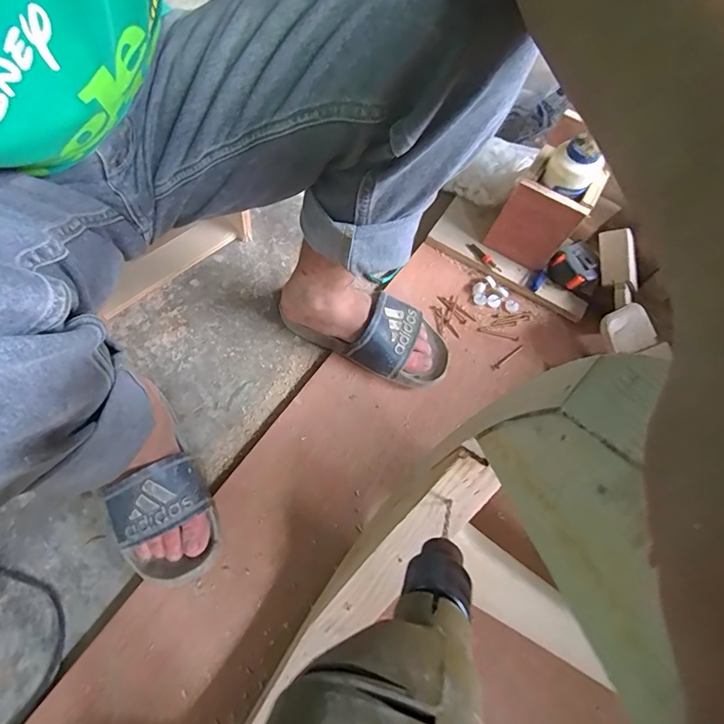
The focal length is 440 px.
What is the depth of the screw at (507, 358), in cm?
62.6
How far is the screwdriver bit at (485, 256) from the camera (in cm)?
69.3
